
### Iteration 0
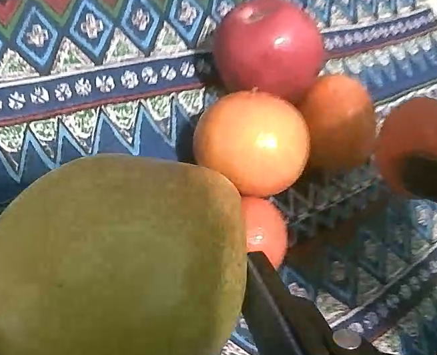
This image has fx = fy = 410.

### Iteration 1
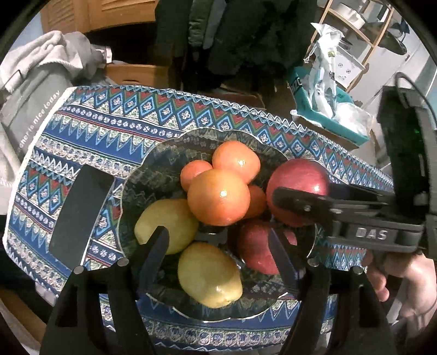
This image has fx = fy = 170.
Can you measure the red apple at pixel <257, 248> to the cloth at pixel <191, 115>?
23.1 centimetres

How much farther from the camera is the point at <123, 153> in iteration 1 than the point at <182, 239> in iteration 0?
15.2 centimetres

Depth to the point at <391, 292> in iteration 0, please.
27.3 centimetres

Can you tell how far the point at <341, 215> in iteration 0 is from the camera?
28.7 centimetres

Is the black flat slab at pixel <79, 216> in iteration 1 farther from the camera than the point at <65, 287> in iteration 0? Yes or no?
Yes

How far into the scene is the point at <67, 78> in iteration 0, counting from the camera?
23.5 centimetres

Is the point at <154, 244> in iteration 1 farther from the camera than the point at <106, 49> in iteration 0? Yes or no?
No

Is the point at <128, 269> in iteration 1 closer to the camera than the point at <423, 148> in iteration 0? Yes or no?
Yes

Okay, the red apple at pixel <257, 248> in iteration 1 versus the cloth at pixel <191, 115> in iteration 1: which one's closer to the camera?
The red apple

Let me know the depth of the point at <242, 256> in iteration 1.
18.0 centimetres

